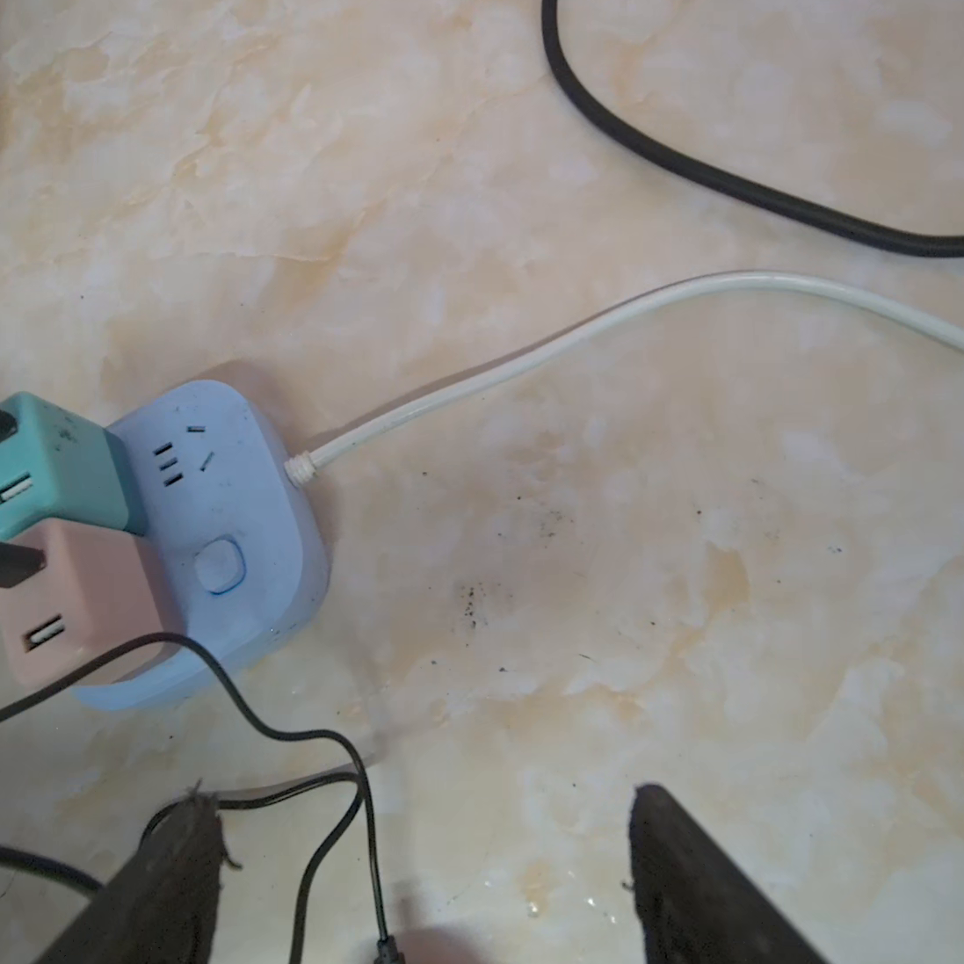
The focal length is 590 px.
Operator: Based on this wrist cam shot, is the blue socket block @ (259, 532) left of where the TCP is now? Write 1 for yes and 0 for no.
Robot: 1
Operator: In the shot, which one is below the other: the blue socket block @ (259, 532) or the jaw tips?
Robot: the jaw tips
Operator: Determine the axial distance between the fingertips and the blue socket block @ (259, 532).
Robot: 11.6 cm
